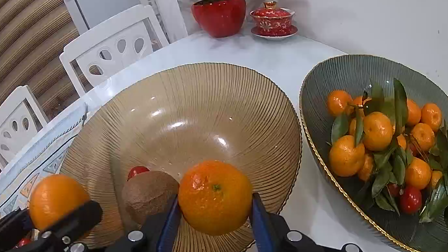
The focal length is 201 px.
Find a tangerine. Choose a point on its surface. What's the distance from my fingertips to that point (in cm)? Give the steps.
Where the fingertips would meet: pixel (215, 204), depth ≈ 12.9 cm
Tangerine: pixel (215, 197), depth ≈ 10.0 cm
Forward = object depth - fingertip depth = 10.0 - 12.9 = -2.9 cm
Right of the fingertips ≈ 0.0 cm
Down from the fingertips ≈ -1.2 cm
Straight-line distance = sqrt(forward^2 + right^2 + down^2) = sqrt((-2.9)^2 + 0.0^2 + (-1.2)^2) = 3.1 cm
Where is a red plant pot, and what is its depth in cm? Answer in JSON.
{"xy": [219, 18], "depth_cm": 44.5}
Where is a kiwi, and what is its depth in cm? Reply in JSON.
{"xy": [149, 196], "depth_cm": 17.0}
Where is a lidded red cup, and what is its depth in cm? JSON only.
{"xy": [273, 18], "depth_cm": 36.5}
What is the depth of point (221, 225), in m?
0.102
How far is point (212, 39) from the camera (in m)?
0.515
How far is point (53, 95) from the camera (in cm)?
134.3
